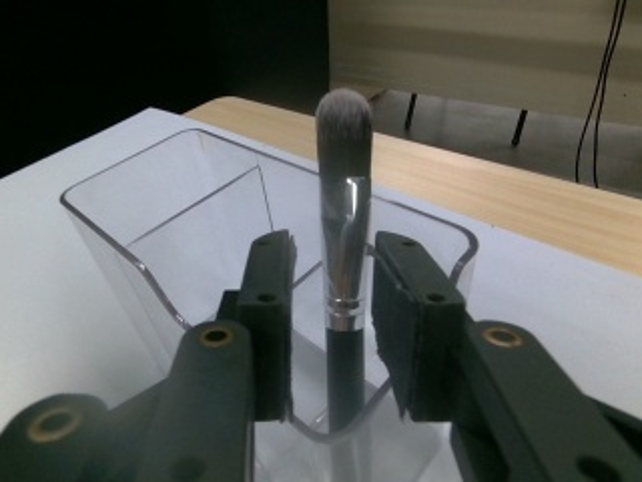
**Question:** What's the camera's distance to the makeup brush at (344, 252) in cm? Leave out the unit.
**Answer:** 11

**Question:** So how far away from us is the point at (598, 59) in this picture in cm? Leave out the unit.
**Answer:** 112

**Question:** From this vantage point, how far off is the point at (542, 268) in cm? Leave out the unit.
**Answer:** 23

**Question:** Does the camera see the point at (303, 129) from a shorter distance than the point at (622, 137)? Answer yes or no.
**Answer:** yes

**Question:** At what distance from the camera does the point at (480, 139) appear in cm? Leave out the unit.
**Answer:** 173

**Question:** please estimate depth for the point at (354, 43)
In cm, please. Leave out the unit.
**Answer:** 150

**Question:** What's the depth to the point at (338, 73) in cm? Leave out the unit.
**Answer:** 162

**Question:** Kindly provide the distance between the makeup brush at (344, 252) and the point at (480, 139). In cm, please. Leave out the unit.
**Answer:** 178

